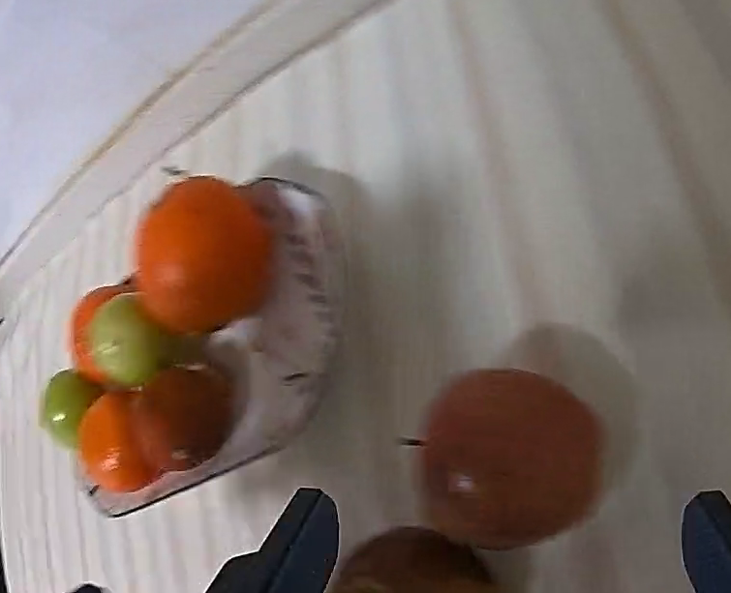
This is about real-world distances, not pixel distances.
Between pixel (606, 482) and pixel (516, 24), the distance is 24.1 cm.
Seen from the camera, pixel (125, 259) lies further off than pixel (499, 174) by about 19.4 cm.
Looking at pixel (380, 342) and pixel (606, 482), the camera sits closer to pixel (606, 482).
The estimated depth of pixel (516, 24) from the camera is 30.0 cm.
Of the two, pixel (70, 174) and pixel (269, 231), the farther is pixel (70, 174).
